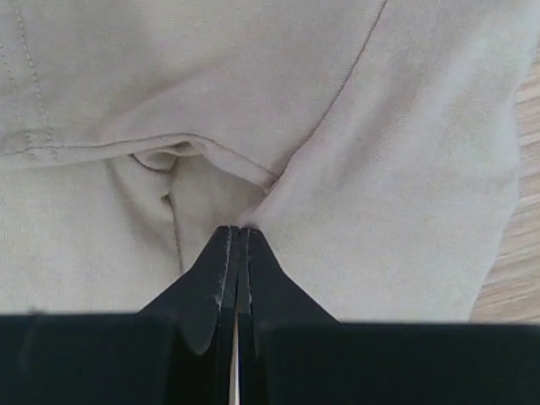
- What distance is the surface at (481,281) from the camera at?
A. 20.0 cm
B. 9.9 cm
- A
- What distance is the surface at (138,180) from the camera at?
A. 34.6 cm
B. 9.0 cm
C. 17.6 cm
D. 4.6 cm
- C
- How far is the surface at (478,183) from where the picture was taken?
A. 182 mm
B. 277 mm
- A
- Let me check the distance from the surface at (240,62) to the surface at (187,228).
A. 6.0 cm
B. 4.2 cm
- A
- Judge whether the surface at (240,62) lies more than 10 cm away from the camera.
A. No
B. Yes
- B
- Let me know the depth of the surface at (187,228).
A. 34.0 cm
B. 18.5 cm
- B
